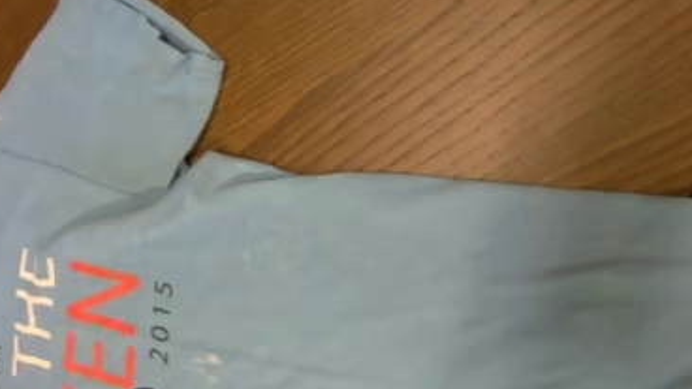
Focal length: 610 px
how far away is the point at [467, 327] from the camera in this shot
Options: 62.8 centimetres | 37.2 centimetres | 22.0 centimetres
37.2 centimetres
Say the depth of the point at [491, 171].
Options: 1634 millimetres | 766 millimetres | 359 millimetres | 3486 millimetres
359 millimetres
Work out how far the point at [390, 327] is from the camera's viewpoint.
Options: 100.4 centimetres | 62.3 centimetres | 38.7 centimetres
38.7 centimetres
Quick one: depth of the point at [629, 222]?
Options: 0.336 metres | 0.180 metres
0.336 metres
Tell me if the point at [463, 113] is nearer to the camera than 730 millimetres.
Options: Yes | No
Yes
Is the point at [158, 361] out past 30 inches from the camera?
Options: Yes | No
No
